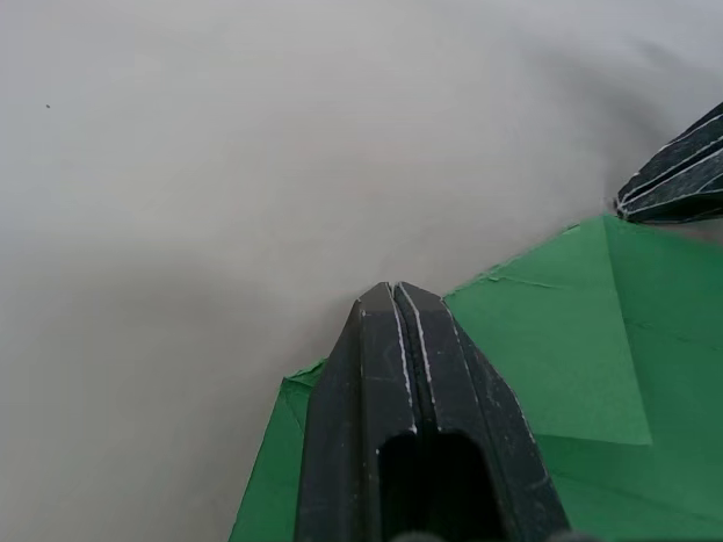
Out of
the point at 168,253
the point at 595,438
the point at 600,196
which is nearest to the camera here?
the point at 595,438

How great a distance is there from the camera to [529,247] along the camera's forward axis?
0.117m

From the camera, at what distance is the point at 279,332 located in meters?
0.102

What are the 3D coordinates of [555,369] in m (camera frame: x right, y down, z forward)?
(0.040, 0.020, 0.093)

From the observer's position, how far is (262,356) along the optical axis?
0.099m

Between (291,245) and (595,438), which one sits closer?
(595,438)

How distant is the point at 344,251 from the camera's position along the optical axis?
11.6 cm

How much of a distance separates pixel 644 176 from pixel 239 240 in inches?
4.50

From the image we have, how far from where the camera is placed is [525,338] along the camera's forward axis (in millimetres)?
96

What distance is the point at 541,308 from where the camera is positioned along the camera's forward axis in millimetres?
102

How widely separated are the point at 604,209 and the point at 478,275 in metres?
0.051

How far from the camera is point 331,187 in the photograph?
0.415 feet

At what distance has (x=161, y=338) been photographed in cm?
9.8

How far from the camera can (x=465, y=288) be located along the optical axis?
0.348 feet

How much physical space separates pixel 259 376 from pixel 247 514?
26 millimetres

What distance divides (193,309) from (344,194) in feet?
0.165

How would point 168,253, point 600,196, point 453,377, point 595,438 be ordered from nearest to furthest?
point 453,377 < point 595,438 < point 168,253 < point 600,196

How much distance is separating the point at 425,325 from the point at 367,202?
2.40 inches

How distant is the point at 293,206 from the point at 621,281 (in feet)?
0.279

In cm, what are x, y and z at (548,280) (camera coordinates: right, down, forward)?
(4.4, 0.2, 10.8)

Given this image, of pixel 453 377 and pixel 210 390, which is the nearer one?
pixel 453 377

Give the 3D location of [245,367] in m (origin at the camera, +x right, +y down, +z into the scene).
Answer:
(-0.025, 0.020, 0.097)

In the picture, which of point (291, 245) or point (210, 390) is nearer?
point (210, 390)
